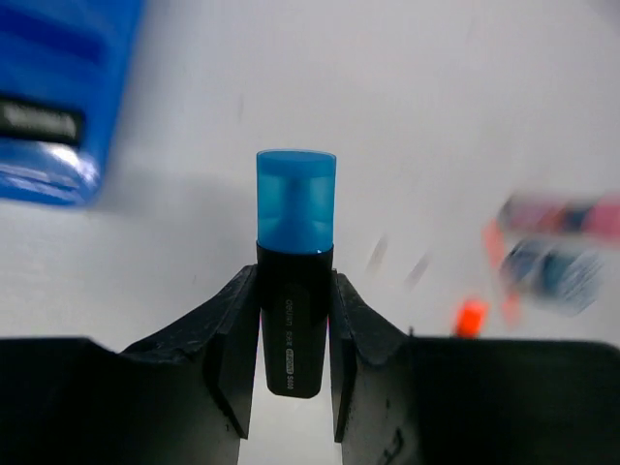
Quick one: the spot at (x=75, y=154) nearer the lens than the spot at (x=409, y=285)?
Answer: yes
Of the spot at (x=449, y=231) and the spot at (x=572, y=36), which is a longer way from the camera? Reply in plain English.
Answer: Looking at the spot at (x=449, y=231) and the spot at (x=572, y=36), the one further back is the spot at (x=572, y=36).
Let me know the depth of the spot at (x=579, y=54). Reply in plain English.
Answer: The estimated depth of the spot at (x=579, y=54) from the camera is 49.4 centimetres.
